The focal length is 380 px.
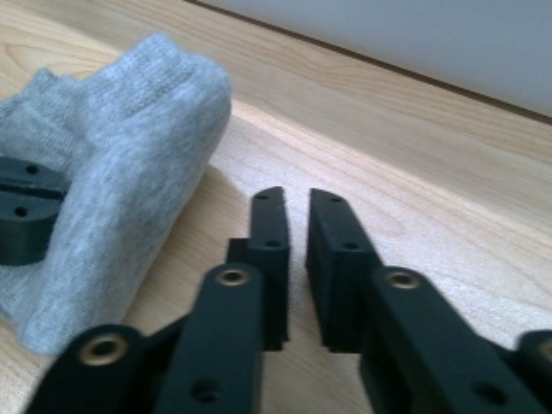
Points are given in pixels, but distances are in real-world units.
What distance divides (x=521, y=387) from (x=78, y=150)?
0.108m

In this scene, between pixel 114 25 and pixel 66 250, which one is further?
pixel 114 25

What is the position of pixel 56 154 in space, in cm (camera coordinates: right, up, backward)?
(-6.5, 1.6, -10.8)

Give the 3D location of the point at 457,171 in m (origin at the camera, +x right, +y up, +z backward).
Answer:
(0.062, 0.012, -0.130)

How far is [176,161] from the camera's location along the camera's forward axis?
9.6cm

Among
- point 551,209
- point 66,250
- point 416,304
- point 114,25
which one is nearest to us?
point 416,304

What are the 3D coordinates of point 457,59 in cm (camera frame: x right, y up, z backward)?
(6.5, 5.3, -13.5)

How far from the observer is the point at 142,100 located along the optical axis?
0.303ft

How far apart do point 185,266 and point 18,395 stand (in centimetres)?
5.7

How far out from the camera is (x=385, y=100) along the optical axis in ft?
0.485

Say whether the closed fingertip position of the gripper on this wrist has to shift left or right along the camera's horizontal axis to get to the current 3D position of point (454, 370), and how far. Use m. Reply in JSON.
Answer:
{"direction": "right", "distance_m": 0.018}

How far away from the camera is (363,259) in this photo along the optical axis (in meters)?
0.073

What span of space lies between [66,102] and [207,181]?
50mm

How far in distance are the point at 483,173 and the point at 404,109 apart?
0.122ft

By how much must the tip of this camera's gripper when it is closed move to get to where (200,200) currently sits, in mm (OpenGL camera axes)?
(-31, 9, -17)

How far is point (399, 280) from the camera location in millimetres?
70

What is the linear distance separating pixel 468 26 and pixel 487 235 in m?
0.068

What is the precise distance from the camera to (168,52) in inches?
3.31

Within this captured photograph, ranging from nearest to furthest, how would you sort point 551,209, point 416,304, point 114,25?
1. point 416,304
2. point 551,209
3. point 114,25

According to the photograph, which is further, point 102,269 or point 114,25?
point 114,25

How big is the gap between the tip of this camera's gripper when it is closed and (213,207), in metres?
0.032

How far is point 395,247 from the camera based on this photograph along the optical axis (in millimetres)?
117

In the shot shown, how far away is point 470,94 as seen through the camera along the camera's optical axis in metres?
0.147

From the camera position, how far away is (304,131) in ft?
0.466

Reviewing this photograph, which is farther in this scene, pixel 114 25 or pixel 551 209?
pixel 114 25

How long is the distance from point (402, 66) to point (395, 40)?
0.039 feet

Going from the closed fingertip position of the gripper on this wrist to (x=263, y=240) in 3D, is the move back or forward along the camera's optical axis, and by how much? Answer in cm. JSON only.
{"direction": "back", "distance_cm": 3.7}
